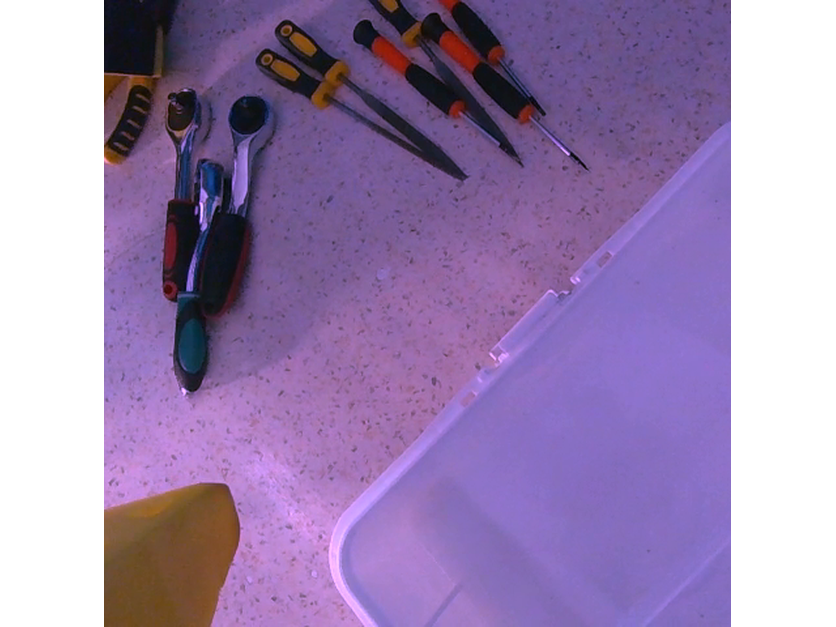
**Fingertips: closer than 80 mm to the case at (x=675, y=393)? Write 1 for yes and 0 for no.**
0

